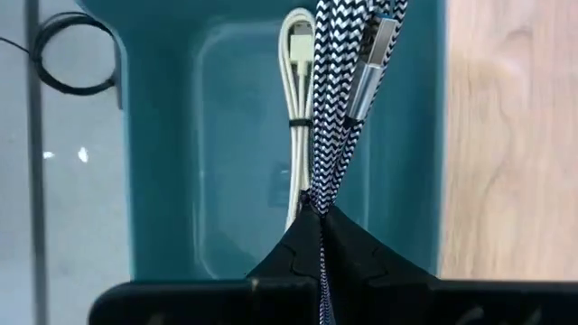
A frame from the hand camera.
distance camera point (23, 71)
47.5 inches
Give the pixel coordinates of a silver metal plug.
(365, 88)
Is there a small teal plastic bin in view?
yes
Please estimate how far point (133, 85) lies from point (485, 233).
8.3 inches
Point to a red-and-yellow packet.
no red-and-yellow packet visible
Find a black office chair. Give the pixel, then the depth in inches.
not in the image
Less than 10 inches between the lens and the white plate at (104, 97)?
not in the image
